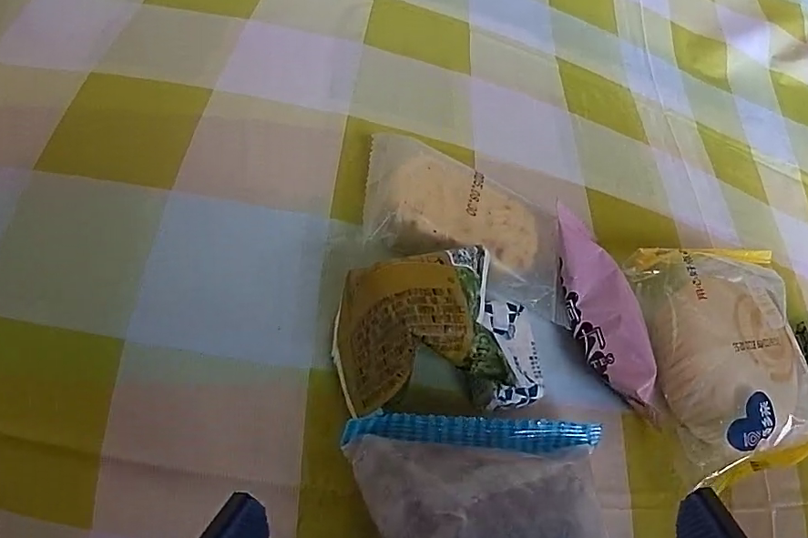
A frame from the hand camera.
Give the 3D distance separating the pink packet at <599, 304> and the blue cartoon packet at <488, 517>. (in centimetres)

10cm

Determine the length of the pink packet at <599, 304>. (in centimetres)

8cm

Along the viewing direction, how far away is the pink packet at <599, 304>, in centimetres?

20cm

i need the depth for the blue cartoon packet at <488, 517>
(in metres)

0.12m

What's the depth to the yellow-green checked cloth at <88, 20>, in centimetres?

17cm

